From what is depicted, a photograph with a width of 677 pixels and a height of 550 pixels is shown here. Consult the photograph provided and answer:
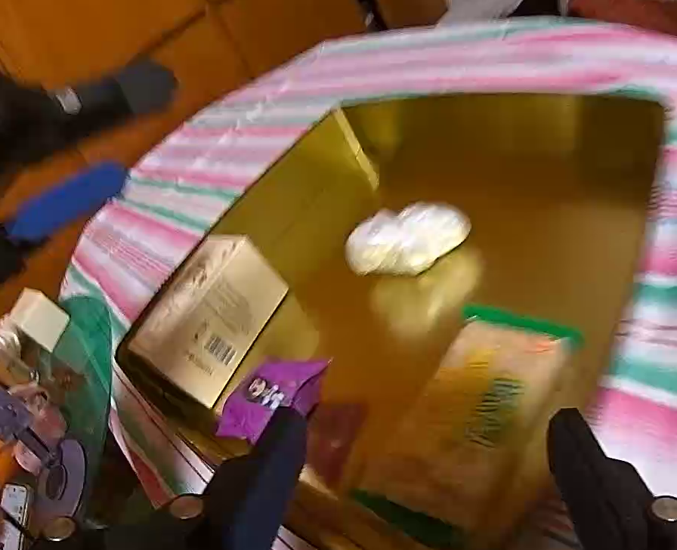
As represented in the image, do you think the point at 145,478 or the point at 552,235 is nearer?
the point at 552,235

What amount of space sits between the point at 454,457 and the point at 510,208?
167mm

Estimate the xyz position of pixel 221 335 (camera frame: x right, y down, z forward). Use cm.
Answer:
(-7.0, 3.5, 26.9)

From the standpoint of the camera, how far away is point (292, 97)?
58.9 cm

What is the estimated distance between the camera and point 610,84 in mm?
292

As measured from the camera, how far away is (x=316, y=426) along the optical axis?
0.757 feet

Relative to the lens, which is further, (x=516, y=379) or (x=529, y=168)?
(x=529, y=168)

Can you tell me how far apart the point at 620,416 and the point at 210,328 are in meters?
0.218

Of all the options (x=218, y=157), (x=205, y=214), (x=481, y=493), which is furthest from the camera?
(x=218, y=157)

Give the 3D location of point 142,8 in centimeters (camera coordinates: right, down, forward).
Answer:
(-37.0, -46.6, 67.8)

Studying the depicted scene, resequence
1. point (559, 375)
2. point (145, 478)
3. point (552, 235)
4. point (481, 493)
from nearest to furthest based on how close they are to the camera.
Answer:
1. point (481, 493)
2. point (559, 375)
3. point (552, 235)
4. point (145, 478)

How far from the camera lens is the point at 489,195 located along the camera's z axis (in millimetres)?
283

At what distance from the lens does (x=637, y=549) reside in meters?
0.055

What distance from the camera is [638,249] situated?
20.2 cm

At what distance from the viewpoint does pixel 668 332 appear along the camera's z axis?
16.4 centimetres

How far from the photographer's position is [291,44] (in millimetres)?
924

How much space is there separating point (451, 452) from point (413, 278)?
126 mm

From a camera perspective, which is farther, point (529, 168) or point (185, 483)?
point (529, 168)

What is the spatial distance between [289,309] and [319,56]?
521mm

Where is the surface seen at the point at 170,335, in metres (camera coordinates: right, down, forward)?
(-0.097, 0.033, 0.251)

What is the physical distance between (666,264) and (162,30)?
2.781 ft

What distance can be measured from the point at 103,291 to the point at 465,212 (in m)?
0.395

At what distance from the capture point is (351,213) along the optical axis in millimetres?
338
